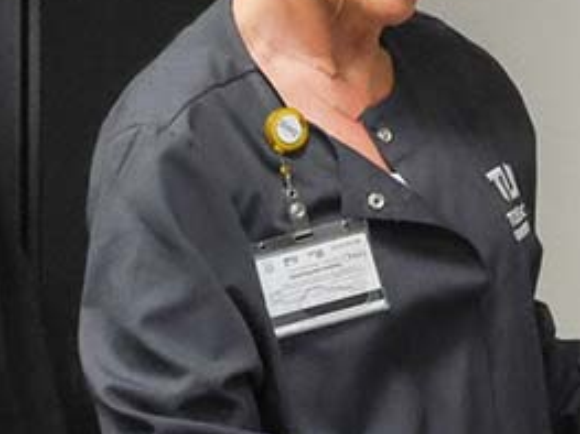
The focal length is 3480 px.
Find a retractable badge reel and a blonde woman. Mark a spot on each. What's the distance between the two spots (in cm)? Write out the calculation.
Retractable badge reel: pixel (312, 252), depth: about 203.3 cm
Blonde woman: pixel (347, 320), depth: about 203.4 cm
Gap across the image: about 4.5 cm
Depth gap = 203.4 - 203.3 = 0.1 cm
Straight-line distance = sqrt(gap across the image^2 + depth gap^2) = sqrt(4.5^2 + 0.1^2) = 4.5 cm
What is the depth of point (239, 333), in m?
1.997
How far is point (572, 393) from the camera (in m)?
2.224
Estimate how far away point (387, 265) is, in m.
2.059
